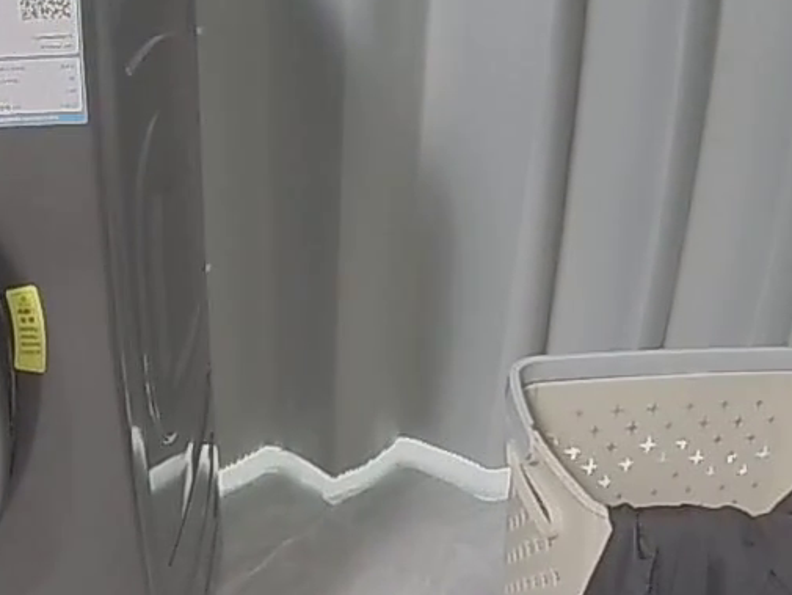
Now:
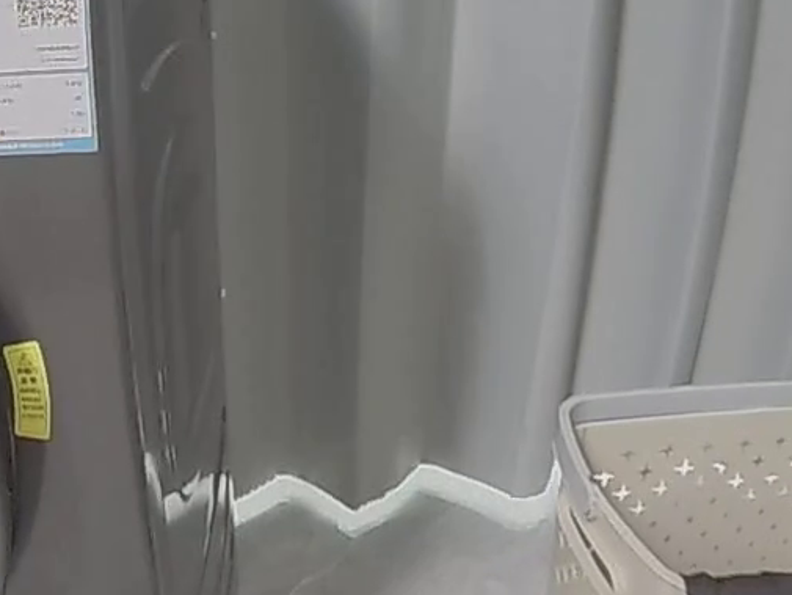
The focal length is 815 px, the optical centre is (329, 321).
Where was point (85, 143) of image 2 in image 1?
[78, 118]
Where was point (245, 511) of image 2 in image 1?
[230, 479]
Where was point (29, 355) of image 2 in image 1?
[28, 298]
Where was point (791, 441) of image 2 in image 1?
[735, 406]
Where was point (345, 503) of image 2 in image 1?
[326, 471]
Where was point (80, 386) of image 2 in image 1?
[71, 326]
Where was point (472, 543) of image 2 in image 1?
[445, 511]
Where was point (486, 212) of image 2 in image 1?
[457, 197]
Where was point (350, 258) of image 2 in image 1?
[328, 238]
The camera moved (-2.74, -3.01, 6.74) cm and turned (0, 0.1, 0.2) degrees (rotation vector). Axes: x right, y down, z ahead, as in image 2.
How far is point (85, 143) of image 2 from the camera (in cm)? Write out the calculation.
In image 1: (78, 118)
Lens distortion: too large to triangulate
Depth by eye ≈ 35.4 cm
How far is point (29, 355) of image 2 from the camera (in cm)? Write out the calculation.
In image 1: (28, 298)
Lens distortion: too large to triangulate
Depth by eye ≈ 39.5 cm
